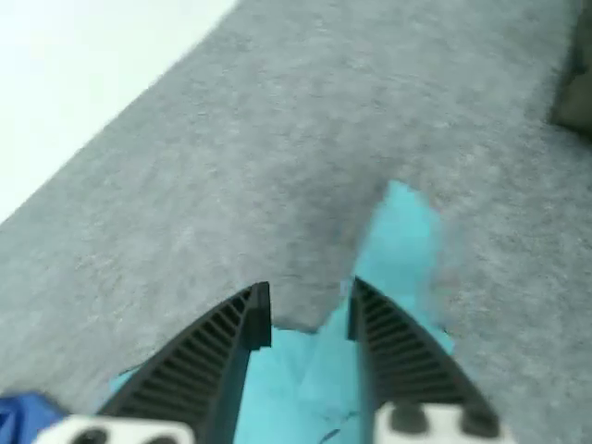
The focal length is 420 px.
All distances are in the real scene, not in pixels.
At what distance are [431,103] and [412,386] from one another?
312mm

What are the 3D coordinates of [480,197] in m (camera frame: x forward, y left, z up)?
(0.314, -0.140, 0.019)

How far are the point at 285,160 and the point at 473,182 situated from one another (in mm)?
153

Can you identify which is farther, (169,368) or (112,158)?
(112,158)

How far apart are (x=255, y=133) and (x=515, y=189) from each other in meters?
0.219

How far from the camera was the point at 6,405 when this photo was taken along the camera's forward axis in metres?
0.328

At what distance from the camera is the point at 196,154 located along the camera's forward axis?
38.9 centimetres

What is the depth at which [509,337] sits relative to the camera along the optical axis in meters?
0.277

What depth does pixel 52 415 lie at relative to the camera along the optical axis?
1.046 ft

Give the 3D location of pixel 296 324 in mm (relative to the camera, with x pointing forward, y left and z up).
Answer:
(311, -1, -76)

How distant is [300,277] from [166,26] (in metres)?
0.292

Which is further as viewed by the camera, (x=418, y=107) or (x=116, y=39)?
(x=116, y=39)

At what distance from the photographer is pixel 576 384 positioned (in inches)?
10.21

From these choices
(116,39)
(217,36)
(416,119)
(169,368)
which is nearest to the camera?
(169,368)

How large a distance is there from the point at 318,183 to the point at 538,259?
0.170 metres

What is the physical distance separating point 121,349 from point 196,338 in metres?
0.265

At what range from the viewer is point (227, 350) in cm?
10.1

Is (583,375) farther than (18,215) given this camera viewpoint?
No

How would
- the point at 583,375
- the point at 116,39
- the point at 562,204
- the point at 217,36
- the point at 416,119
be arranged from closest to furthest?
the point at 583,375
the point at 562,204
the point at 416,119
the point at 116,39
the point at 217,36

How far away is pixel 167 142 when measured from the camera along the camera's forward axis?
40.2 centimetres

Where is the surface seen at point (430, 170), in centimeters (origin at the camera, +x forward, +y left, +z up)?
(33.1, -10.8, 4.1)

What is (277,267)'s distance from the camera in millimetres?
330

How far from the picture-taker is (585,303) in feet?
0.897
